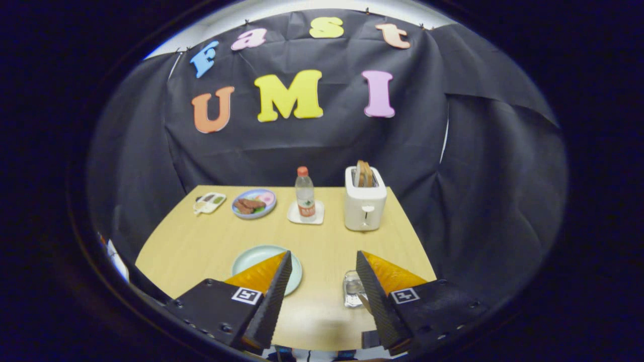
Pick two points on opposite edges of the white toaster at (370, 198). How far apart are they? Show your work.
True size ≈ 12.2 cm
Edges: (345, 198), (386, 199)
Apparent size = √((386 - 345)² + (199 - 198)²) = 41 px
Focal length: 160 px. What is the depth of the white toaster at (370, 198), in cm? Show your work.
Distance from the camera = focal length · true size / apparent size = 160 · 12.2 / 41 = 47.6 cm
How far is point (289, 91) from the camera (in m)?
0.69
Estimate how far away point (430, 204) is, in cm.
87.3
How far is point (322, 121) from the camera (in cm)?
77.4
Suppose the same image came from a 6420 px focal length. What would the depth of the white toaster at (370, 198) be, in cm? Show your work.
Distance from the camera = focal length · true size / apparent size = 6420 · 12.2 / 41 = 1910.3 cm
